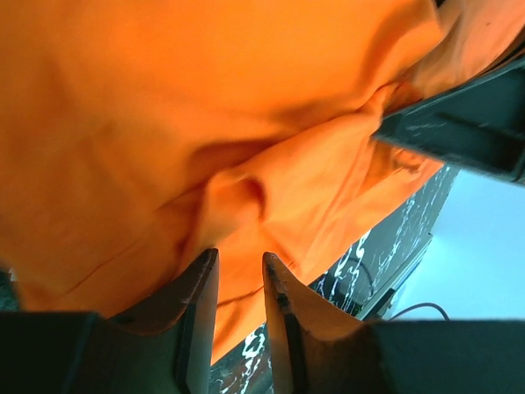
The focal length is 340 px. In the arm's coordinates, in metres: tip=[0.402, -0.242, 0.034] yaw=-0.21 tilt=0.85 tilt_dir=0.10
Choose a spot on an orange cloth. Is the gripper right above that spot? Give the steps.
Orange cloth: pixel (141, 134)
Where the gripper would land: (234, 254)
Error right in the image ~ -0.030 m
Error up in the image ~ 0.063 m
Image right, in the arm's axes = (cos(yaw), sin(yaw)) = (cos(-0.21), sin(-0.21)) = (0.978, -0.208)
Image up, in the arm's axes = (-sin(yaw), cos(yaw)) = (0.208, 0.978)
Move = error right * image right + error up * image up = -0.030 * (0.978, -0.208) + 0.063 * (0.208, 0.978) = (-0.016, 0.068) m
New position = tip + move = (0.402, -0.242) + (-0.016, 0.068) = (0.386, -0.174) m
Length of the move = sqrt((-0.016)**2 + 0.068**2) = 0.070 m
Lined up (within 0.02 m)? 0.070 >= 0.02, so no
